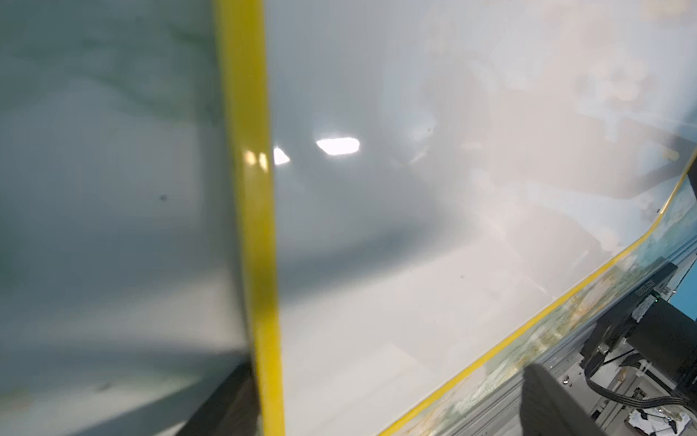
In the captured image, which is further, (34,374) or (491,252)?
(491,252)

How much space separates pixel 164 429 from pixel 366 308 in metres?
0.056

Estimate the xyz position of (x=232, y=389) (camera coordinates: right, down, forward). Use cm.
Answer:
(-2.5, 3.5, 9.0)

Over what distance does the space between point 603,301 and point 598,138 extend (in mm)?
260

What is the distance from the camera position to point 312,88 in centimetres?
6.2

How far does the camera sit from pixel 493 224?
12.1 centimetres

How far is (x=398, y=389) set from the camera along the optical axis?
159mm

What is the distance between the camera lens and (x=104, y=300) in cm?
7.1

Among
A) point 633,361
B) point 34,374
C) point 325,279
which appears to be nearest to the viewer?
point 34,374

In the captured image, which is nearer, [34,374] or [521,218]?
[34,374]

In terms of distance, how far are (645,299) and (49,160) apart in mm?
551

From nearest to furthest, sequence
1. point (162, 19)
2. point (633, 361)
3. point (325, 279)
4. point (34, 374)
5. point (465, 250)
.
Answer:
point (162, 19) < point (34, 374) < point (325, 279) < point (465, 250) < point (633, 361)

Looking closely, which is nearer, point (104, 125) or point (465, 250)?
point (104, 125)

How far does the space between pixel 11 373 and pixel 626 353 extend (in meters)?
0.507

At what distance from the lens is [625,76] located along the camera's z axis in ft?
0.354

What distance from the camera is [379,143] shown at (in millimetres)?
76

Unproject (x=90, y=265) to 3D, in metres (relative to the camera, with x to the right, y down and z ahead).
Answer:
(-0.042, 0.007, 0.066)

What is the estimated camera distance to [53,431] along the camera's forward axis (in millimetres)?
81

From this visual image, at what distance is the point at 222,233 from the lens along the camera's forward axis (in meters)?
0.075

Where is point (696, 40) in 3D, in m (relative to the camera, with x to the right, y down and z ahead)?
(0.147, -0.070, 0.137)

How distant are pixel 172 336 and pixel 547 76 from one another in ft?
0.338

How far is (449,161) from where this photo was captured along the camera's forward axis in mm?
90
